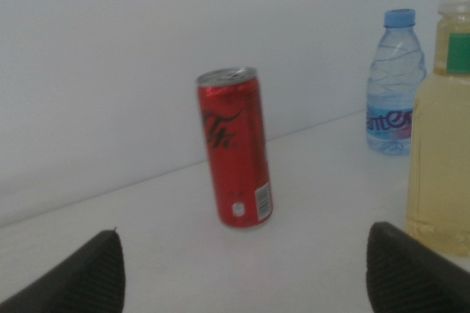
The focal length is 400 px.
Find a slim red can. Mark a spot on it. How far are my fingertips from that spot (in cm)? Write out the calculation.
Where the fingertips would meet: at (248, 252), depth ≈ 11.9 cm
Slim red can: at (236, 147), depth ≈ 33.9 cm
Ahead = object depth − fingertip depth = 33.9 − 11.9 = 22.0 cm
Right of the fingertips ≈ -0.3 cm
Down from the fingertips ≈ -3.6 cm
Total distance = √(ahead² + right² + down²) = √(22.0² + (-0.3)² + (-3.6)²) = 22.3 cm
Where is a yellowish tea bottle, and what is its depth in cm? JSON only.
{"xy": [456, 127], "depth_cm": 27.7}
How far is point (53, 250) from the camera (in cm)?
41.4
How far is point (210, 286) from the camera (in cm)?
33.8
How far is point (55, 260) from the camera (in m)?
0.400
